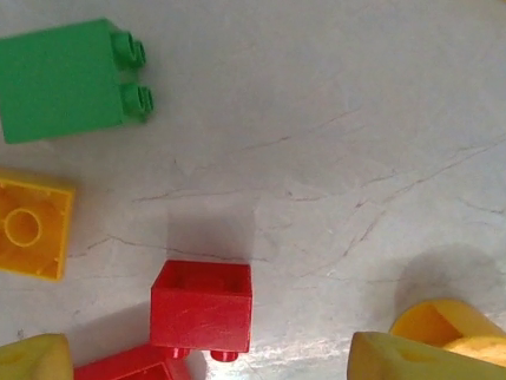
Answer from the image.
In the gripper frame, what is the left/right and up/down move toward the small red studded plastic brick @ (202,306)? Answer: 0.001 m left, 0.024 m down
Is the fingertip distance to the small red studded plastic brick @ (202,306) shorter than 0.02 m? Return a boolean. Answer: False
